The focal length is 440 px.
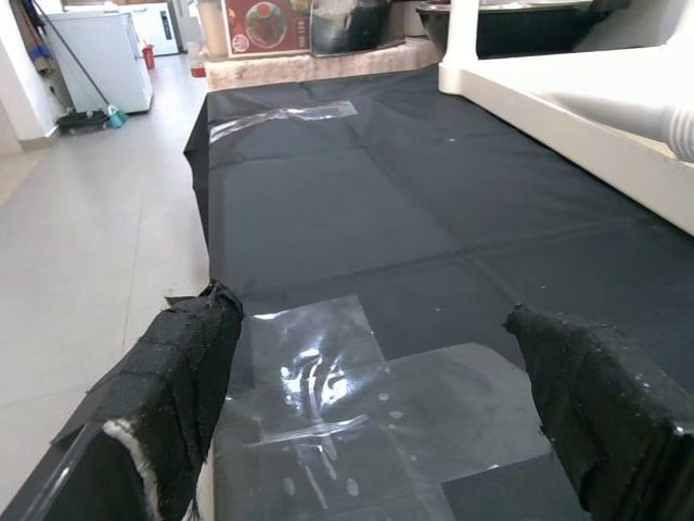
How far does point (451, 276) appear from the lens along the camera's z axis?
0.248 m

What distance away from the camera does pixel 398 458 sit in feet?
0.522

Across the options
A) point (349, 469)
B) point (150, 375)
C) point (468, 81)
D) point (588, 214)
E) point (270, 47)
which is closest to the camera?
point (150, 375)

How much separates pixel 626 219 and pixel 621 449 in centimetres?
27.0

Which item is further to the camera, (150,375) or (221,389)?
(221,389)

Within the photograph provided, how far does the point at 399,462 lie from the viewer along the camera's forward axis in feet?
0.517

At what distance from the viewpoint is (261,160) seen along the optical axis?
397 mm

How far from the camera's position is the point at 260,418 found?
6.93 inches

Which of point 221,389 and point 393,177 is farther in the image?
point 393,177

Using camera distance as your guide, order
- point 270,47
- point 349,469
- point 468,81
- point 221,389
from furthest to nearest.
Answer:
point 270,47
point 468,81
point 349,469
point 221,389

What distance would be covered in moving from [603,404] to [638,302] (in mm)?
186

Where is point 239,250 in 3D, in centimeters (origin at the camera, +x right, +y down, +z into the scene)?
(-6.9, -0.7, 27.6)

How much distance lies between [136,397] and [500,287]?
210 mm

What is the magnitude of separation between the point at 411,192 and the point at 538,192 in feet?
0.310

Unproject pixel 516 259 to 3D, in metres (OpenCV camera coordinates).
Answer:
(0.098, 0.000, 0.259)

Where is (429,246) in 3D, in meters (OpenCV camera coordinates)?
(0.050, -0.009, 0.274)

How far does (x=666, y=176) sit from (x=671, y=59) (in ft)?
1.219

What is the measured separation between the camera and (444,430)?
0.168 m

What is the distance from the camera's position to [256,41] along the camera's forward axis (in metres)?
0.921

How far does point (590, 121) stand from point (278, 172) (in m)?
0.253

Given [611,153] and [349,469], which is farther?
[611,153]

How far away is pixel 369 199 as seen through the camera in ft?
1.082

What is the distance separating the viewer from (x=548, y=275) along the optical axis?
9.67 inches
